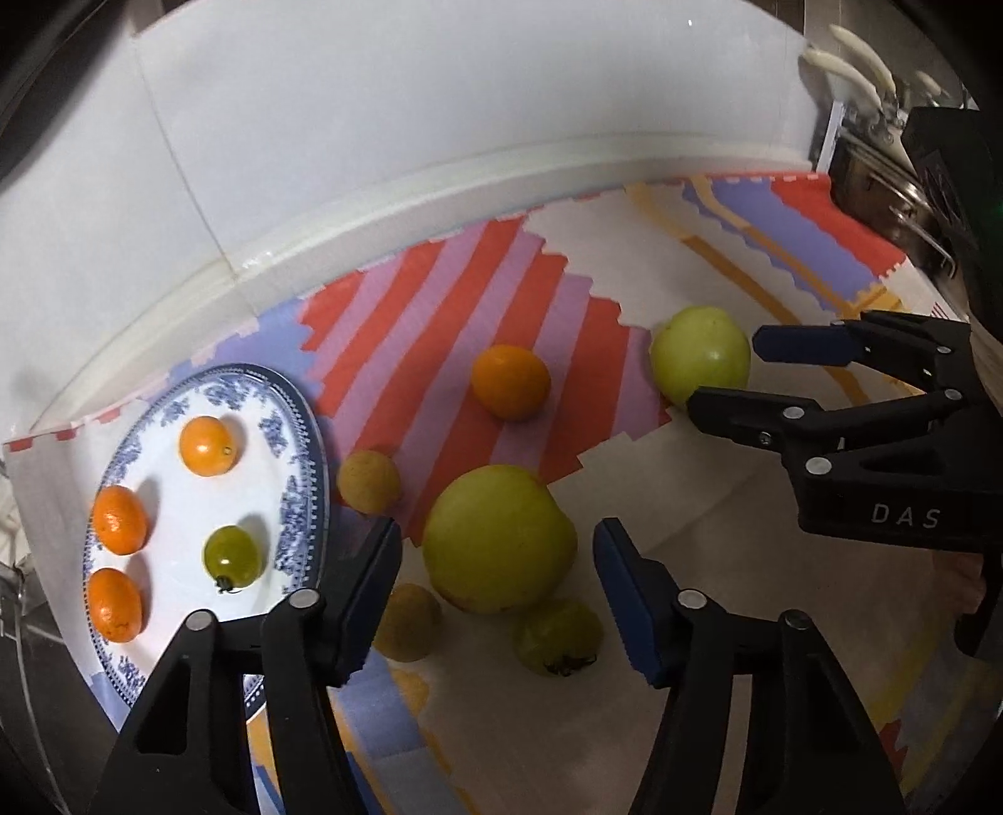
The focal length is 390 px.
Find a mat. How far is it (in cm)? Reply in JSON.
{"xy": [627, 721], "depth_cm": 10.3}
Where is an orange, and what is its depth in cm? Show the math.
Location: (511, 381)
Endpoints: (481, 352), (540, 412)
Apparent size = sqrt((540 - 481)**2 + (412 - 352)**2) = 84 px
Physical size ~ 3.6 cm
Depth = focal length * physical size / apparent size = 390 * 3.6 / 84 = 16.7 cm
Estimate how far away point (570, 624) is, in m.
0.10
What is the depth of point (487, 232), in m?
0.25
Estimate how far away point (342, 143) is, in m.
0.18
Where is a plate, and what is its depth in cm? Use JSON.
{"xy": [301, 496], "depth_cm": 14.9}
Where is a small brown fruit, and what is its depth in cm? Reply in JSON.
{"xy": [408, 621], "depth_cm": 11.3}
